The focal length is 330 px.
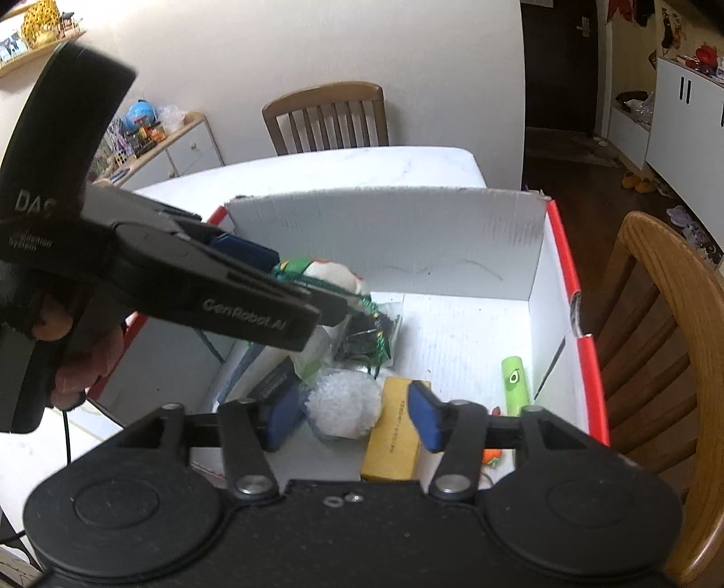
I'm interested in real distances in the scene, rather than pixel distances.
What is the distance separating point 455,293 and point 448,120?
1075 mm

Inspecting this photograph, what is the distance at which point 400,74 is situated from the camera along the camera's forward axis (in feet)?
3.213

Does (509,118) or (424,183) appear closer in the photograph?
(424,183)

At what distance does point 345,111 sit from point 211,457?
1205 mm

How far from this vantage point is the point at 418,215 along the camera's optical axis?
0.250m

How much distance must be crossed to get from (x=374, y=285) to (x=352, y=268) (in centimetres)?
2.7

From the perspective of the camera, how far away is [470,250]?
0.259m

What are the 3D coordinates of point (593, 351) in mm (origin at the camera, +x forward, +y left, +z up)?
(124, -108, -19)

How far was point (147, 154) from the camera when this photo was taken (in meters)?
0.964

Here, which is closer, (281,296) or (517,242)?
(281,296)

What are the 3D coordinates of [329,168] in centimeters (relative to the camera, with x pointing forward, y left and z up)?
(54.0, 4.3, 23.9)

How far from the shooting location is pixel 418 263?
28.5 centimetres

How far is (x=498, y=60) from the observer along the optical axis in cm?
85.8

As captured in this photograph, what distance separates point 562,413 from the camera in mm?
150

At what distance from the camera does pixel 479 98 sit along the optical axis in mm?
986

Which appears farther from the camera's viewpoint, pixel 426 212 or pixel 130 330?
pixel 426 212

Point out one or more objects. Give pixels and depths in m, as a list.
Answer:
- yellow box [394, 434]: 0.194 m
- open cardboard box [561, 253]: 0.172 m

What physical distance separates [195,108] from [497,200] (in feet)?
4.771
